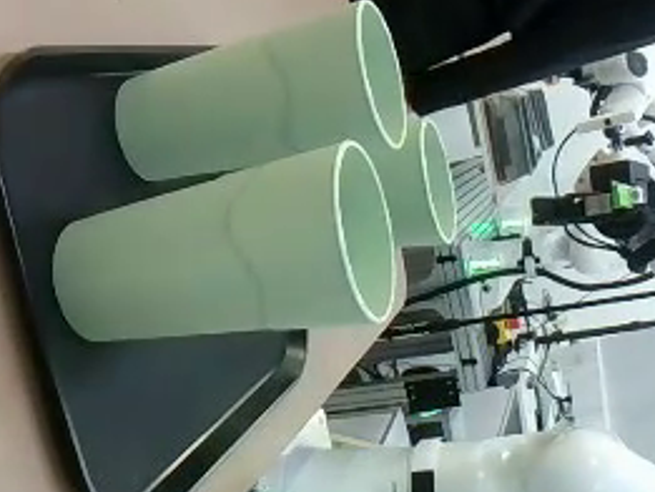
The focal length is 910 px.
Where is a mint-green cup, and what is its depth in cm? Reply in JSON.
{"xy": [309, 86], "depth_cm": 46.8}
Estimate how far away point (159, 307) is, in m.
0.427
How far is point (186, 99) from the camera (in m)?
0.496
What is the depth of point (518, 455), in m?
0.984
